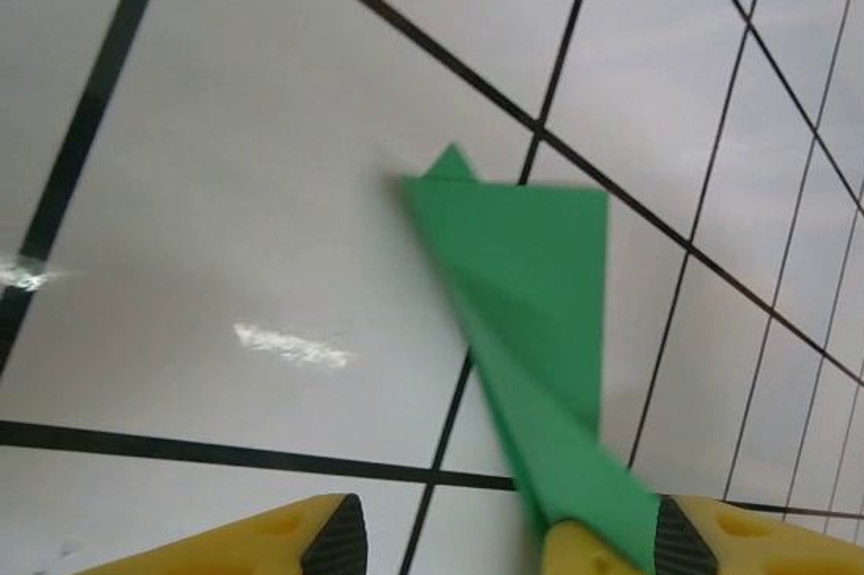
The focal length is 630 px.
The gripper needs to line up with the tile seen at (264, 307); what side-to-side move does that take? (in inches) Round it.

2 in to the left

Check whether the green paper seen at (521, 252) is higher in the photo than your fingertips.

Yes

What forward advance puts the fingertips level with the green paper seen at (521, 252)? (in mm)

Approx. 95 mm

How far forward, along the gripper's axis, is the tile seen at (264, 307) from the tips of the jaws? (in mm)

Approx. 43 mm

